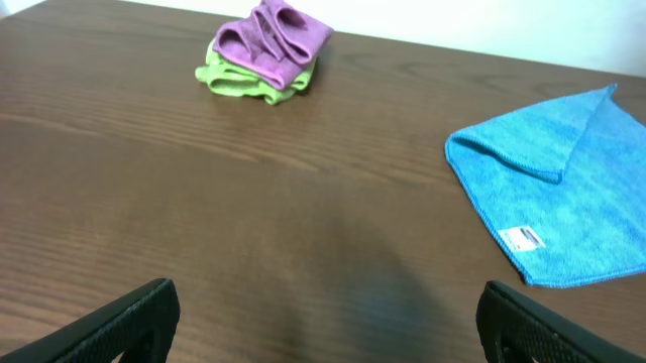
how far away is the small white tag from the gripper's fingertips in x, y and z? use metres and camera axes x right, y down, z forward, measuring from the fingertips.
(0.171, 0.015, 0.187)

